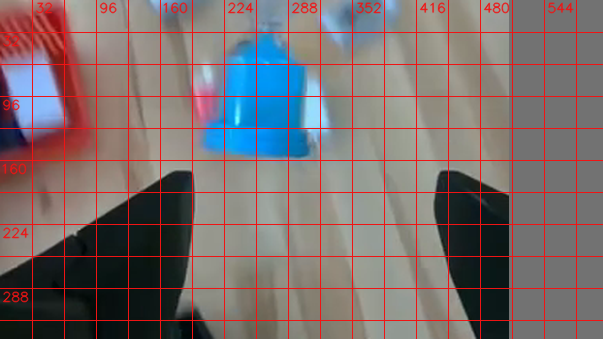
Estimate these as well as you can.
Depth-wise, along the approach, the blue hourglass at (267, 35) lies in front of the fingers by 9 cm.
